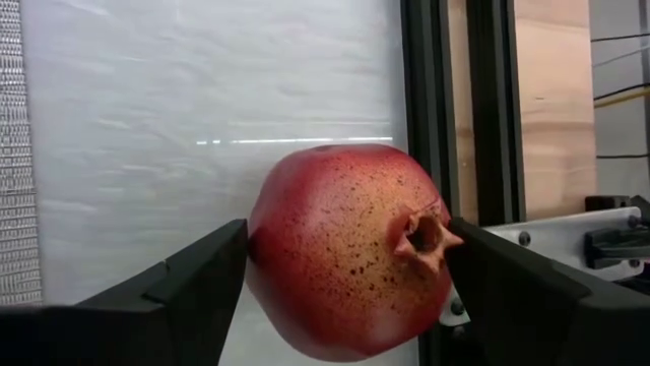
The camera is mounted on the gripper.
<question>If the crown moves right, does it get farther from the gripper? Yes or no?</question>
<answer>yes</answer>
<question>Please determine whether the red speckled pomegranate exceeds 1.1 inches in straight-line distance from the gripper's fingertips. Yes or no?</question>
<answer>no</answer>
